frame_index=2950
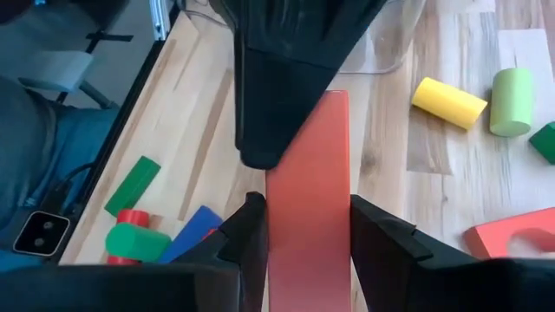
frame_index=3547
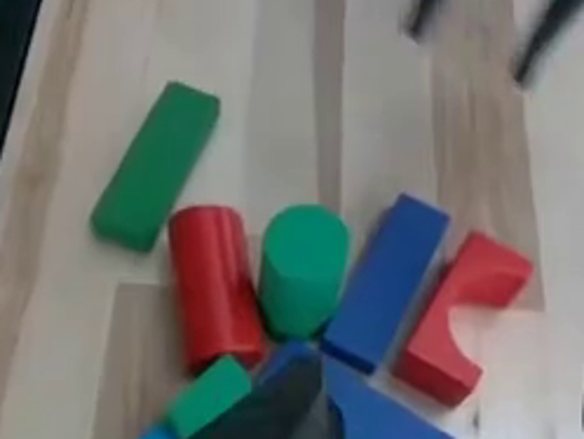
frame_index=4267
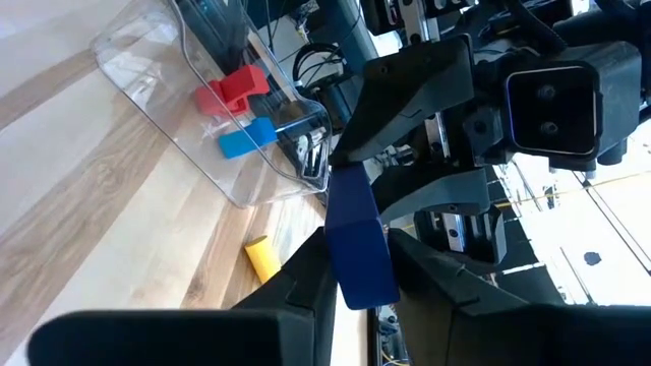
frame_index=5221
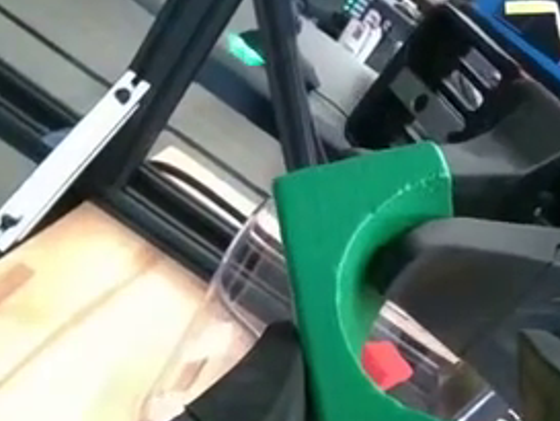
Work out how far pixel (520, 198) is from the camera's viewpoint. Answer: About 16.4 centimetres.
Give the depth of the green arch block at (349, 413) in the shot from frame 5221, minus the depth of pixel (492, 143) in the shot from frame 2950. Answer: -17.7 centimetres.
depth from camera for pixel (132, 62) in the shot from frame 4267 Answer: About 32.3 centimetres.
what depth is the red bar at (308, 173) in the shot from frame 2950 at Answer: About 9.5 centimetres.
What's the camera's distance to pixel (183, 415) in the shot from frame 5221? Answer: About 7.5 centimetres.
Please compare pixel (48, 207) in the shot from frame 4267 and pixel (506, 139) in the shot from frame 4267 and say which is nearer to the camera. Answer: Pixel (506, 139) in the shot from frame 4267.
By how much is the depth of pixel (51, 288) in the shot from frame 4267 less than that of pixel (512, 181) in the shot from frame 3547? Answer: 13.9 centimetres.
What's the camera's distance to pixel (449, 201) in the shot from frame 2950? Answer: About 25.5 centimetres.
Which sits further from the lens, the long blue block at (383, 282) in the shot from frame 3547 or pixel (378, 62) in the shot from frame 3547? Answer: Pixel (378, 62) in the shot from frame 3547.
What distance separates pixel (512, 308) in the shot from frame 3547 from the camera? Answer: About 31.6 centimetres.
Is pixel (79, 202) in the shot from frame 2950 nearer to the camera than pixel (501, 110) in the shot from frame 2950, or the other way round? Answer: Pixel (501, 110) in the shot from frame 2950.
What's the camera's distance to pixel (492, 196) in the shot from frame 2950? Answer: About 24.8 centimetres.
